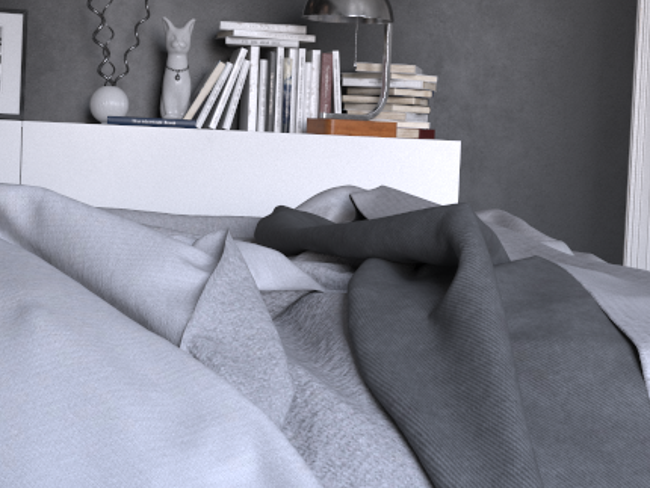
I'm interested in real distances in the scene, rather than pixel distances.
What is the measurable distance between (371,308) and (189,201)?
3.00 meters

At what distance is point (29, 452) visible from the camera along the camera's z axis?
1.29m

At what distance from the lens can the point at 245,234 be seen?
2765mm

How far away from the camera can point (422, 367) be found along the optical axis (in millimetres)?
1449

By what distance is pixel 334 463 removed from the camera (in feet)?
4.40

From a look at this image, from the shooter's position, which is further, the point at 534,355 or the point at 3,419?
the point at 534,355

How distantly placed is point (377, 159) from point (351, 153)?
9 centimetres

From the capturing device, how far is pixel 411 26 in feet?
17.3

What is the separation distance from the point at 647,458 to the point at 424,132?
3609mm

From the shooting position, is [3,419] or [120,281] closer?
[3,419]

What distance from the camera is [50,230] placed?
1.62 m

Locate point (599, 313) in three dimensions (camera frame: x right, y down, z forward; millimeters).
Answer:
(326, 83, 1574)

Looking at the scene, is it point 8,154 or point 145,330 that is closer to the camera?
point 145,330

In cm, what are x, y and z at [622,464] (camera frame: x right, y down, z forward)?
(30, 23, 135)

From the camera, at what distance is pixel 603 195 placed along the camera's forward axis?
18.0 ft

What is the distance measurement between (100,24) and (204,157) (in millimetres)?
625

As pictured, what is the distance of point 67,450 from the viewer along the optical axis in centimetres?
129

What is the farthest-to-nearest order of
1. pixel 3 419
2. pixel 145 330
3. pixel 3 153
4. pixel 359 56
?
pixel 359 56 → pixel 3 153 → pixel 145 330 → pixel 3 419

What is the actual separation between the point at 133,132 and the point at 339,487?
3243 mm

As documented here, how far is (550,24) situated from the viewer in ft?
17.7

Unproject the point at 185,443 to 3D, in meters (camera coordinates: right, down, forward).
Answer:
(-0.13, 0.19, 1.31)

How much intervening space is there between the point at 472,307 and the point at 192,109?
11.2 ft

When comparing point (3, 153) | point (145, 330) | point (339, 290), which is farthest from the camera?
point (3, 153)
